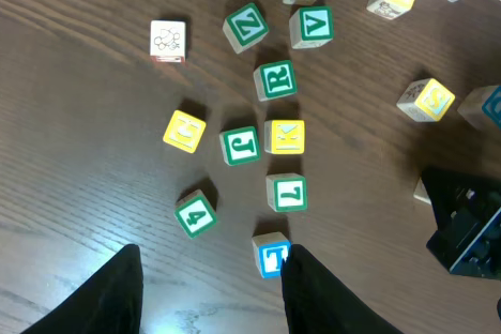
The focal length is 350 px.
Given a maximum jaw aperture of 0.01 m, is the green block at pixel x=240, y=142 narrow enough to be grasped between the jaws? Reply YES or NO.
NO

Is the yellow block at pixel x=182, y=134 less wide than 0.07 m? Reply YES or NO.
YES

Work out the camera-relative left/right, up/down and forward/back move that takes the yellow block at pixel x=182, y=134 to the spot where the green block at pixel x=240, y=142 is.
right 0.051 m; down 0.008 m; forward 0.004 m

